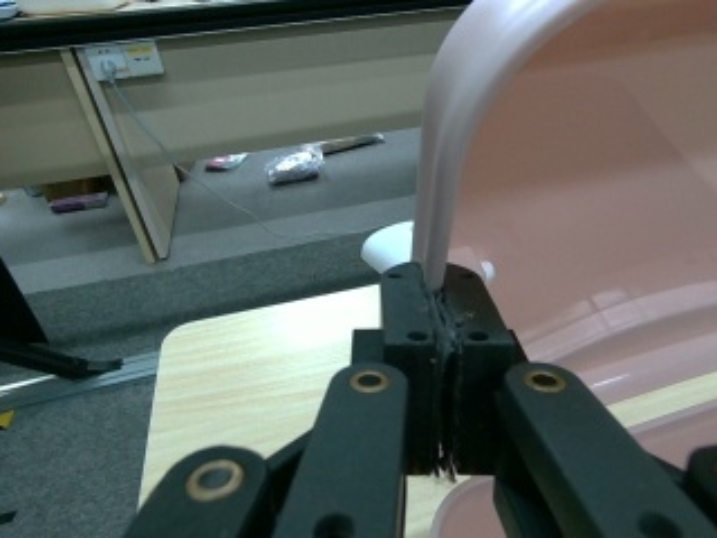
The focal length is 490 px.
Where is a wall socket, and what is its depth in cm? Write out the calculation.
Location: (128, 61)
Endpoints: (91, 63), (160, 57)
Apparent size = √((160 - 91)² + (63 - 57)²) = 69 px
Actual size ≈ 16.3 cm
Distance from the camera = focal length · actual size / apparent size = 490 · 16.3 / 69 = 115.8 cm
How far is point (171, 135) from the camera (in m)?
1.338
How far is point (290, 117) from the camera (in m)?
1.383
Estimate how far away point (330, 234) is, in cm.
162.1
